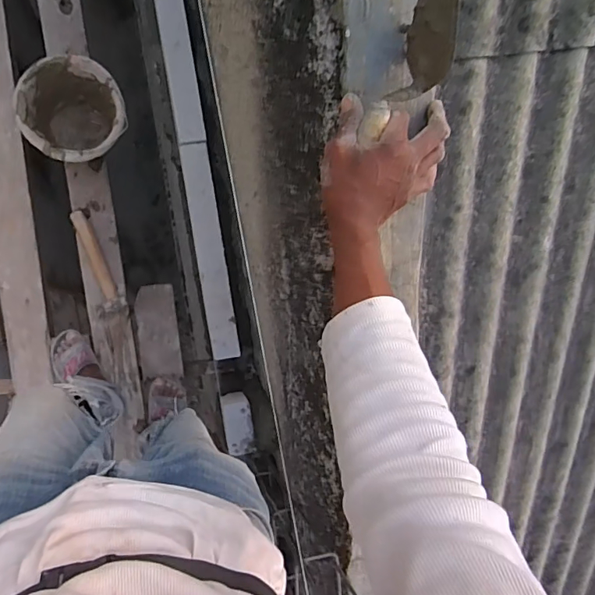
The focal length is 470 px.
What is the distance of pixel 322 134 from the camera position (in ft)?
1.935

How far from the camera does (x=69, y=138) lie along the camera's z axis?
132.3 cm

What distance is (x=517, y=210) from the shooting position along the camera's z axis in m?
0.759

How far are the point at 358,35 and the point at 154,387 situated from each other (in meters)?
1.086

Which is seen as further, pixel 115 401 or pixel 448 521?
pixel 115 401

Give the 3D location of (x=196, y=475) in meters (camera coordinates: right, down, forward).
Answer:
(-0.117, 0.203, 0.522)

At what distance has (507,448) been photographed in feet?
3.172

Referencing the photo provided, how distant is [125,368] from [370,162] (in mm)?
1081

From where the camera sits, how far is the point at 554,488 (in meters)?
1.059

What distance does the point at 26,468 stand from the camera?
53.3 cm

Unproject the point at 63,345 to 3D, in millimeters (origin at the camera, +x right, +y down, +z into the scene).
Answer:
(-659, 136, 1271)

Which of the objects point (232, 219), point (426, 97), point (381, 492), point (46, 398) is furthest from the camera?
point (232, 219)

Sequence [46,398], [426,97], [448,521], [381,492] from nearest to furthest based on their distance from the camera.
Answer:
[448,521], [381,492], [426,97], [46,398]

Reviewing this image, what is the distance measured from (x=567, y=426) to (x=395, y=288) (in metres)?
0.606

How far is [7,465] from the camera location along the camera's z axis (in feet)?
1.757

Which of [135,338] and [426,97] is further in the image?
[135,338]

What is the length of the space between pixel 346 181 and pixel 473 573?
360 mm

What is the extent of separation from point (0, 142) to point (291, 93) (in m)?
1.022

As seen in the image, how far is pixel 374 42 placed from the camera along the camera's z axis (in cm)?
52.0

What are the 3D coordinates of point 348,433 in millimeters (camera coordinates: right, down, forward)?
(41, 112, 387)

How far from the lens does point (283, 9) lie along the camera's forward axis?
64.2 centimetres

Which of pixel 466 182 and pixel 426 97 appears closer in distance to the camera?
pixel 426 97

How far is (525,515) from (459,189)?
31.55 inches
